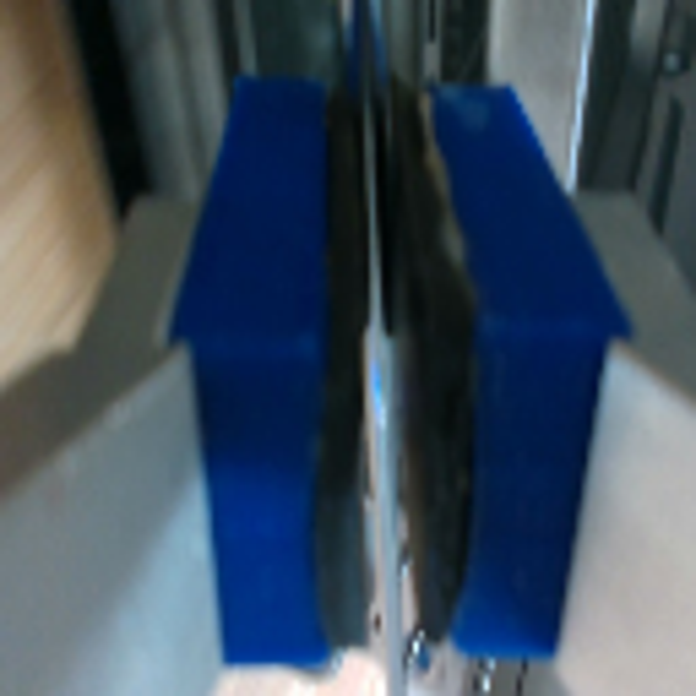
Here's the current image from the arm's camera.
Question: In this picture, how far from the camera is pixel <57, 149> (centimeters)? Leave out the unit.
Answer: 15.3

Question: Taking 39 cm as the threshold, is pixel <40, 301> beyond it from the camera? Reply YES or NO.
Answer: NO

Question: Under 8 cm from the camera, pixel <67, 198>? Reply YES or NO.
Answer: NO

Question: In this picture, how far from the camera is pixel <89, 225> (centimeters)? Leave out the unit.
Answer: 16.6

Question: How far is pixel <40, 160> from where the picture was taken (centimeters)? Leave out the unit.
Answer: 15.0

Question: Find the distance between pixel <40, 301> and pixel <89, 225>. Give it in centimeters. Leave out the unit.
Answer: 1.9

